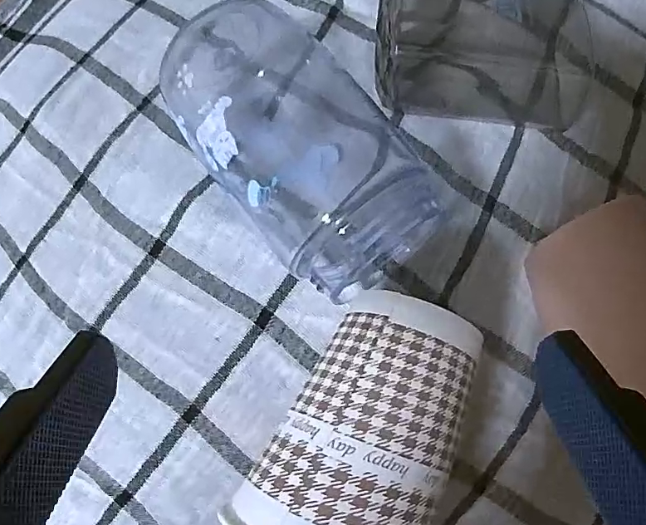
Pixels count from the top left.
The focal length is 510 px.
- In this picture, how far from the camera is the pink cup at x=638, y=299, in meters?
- Around 0.149 m
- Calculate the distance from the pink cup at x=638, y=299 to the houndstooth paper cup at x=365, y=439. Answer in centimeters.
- Around 10.0 cm
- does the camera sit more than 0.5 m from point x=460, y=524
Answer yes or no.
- No
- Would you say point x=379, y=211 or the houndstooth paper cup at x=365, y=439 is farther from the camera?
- Point x=379, y=211
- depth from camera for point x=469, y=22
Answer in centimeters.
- Around 19.6 cm
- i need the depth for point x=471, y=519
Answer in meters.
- Around 0.189 m
